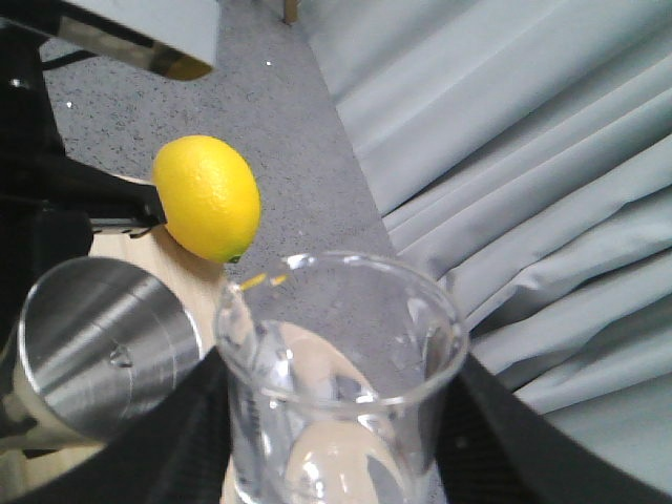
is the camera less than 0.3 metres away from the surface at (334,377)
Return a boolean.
true
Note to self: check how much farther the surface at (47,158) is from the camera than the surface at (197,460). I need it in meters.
0.081 metres
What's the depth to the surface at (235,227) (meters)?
0.314 metres
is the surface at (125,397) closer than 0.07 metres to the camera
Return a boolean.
false
